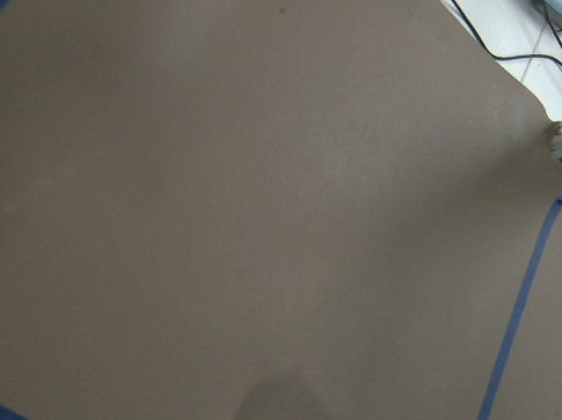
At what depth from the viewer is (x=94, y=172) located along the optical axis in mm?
277

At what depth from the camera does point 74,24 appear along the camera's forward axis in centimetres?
28.6

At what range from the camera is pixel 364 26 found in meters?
0.393

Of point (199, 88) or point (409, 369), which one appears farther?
point (409, 369)

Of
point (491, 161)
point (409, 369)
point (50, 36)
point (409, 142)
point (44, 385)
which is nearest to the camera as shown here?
point (44, 385)

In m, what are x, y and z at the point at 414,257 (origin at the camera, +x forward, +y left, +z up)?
(0.380, -0.092, -0.033)

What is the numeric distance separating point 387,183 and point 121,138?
0.185m

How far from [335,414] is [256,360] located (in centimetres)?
6.4

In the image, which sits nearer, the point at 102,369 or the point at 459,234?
the point at 102,369

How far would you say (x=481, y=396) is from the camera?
390 mm

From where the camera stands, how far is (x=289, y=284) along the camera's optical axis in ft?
1.068

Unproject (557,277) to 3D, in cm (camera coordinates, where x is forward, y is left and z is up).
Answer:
(45.6, -22.7, -5.6)

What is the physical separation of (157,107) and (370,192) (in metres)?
0.154

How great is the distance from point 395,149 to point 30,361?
27.0 centimetres

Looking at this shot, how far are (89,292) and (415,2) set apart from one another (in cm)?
32.3

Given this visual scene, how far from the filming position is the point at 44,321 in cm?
25.3

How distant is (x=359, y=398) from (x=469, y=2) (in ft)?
1.589

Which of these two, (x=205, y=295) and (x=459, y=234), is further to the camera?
(x=459, y=234)

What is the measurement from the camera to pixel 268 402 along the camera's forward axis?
305 mm

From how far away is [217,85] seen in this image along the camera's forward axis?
0.324 meters

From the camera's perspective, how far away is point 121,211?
28.1 cm

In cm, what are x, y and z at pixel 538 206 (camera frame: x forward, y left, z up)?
(45.8, -21.1, 0.3)

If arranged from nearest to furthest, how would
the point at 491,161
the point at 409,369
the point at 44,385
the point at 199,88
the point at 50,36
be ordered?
the point at 44,385 < the point at 50,36 < the point at 199,88 < the point at 409,369 < the point at 491,161
